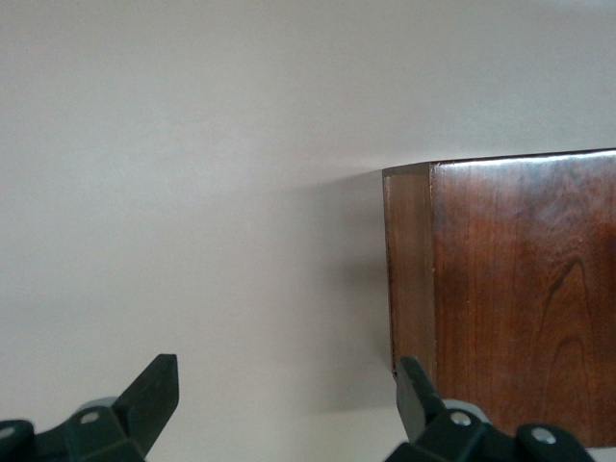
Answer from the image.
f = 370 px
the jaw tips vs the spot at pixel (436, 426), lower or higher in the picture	higher
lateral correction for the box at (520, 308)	right
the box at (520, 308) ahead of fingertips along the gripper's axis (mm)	243
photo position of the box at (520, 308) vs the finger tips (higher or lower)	higher
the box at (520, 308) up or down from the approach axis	down
